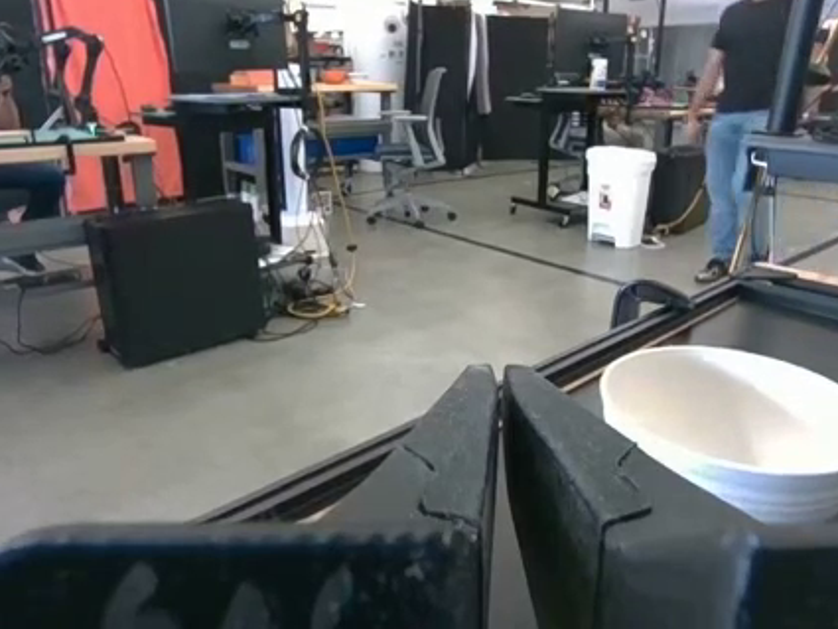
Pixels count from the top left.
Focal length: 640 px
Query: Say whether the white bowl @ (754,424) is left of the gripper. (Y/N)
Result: N
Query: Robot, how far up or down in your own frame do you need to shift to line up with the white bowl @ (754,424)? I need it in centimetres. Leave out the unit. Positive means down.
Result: +17.0
